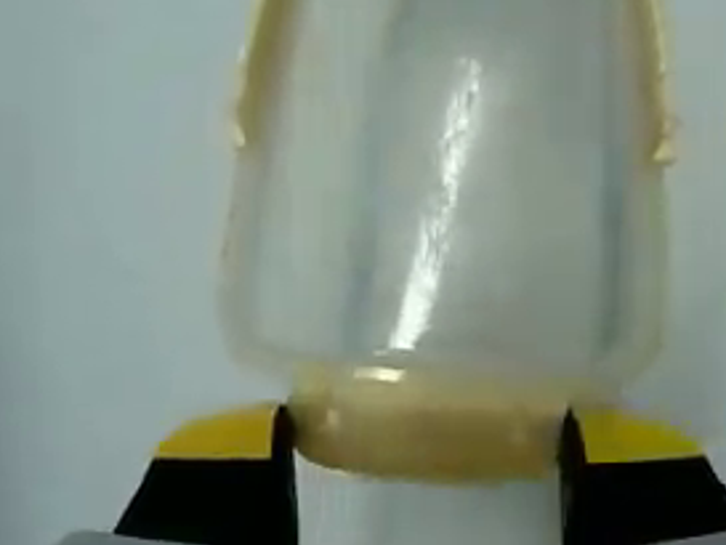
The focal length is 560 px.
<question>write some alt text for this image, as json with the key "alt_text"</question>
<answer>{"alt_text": "close-up of a transparent plastic object with a yellowish rim between two black and yellow gripper fingers, on a pale background"}</answer>
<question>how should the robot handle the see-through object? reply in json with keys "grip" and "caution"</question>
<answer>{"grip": "hold the narrower yellowish end between the two fingers with light, even pressure", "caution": "it looks like smooth, shiny plastic, so watch for slipping and avoid squeezing hard enough to bend or crack it"}</answer>
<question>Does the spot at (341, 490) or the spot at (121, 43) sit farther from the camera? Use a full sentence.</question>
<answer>Looking at the spot at (341, 490) and the spot at (121, 43), the one further back is the spot at (121, 43).</answer>
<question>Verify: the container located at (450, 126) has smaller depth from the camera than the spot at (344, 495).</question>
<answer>yes</answer>
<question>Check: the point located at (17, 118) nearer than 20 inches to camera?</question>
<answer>yes</answer>
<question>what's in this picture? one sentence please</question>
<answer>a clear, shiny plastic object with yellowish edges sits between two black and yellow gripper fingers, against a plain pale grey background.</answer>
